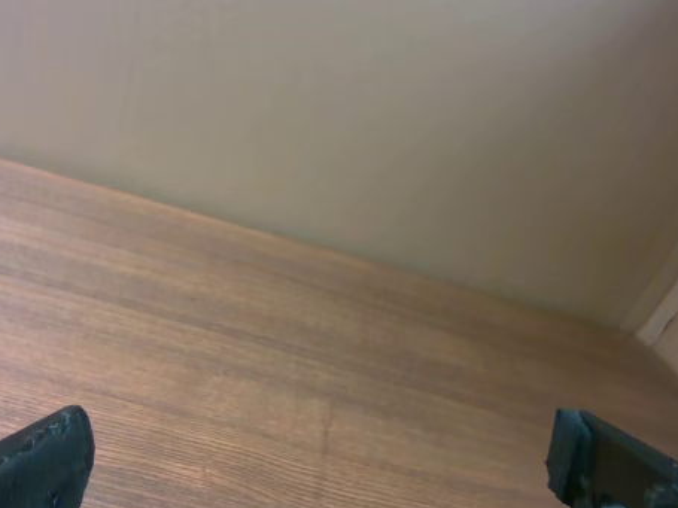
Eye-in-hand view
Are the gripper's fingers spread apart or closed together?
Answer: Spread apart
From where the camera sits, does point (578, 175) lie nearer than point (336, 315)? Reply YES or NO.
Answer: NO.
How far away from the viewer does the plain beige wall at pixel (379, 124) sit in inches? Reply in plain English.
Answer: The plain beige wall at pixel (379, 124) sits about 23.1 inches away.
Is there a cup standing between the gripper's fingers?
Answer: No, there isn't.
Distance of the plain beige wall at pixel (379, 124) relative to point (181, 289) in inches? Reply in plain English.
Answer: Around 12.0 inches, point to point.
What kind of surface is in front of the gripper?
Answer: It is a brown surface with a wood-grain look.
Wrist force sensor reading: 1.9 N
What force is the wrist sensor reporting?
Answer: The wrist sensor is reporting 1.9 N.
